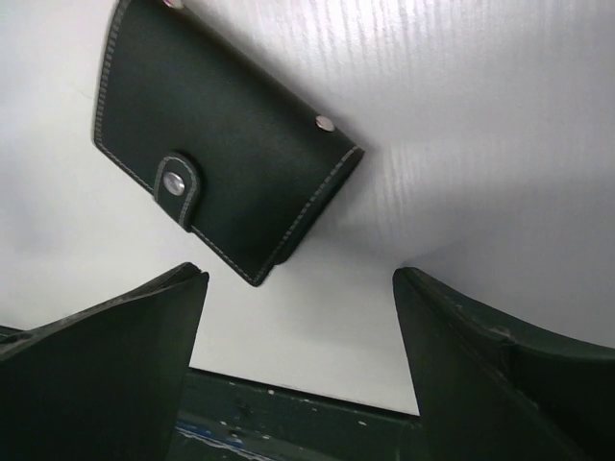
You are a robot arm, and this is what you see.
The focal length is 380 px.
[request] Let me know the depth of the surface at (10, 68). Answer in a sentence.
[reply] The surface at (10, 68) appears at a camera distance of 20.5 centimeters.
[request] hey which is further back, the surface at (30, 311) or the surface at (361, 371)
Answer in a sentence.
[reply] Depth comparison of the surface at (30, 311) and the surface at (361, 371): the farther is the surface at (30, 311).
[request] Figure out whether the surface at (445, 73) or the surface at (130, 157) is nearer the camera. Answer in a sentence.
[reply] Out of the surface at (130, 157) and the surface at (445, 73), closest to the camera is the surface at (445, 73).
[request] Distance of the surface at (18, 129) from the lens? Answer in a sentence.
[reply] Looking through the camera, the surface at (18, 129) is about 22.4 centimeters away.
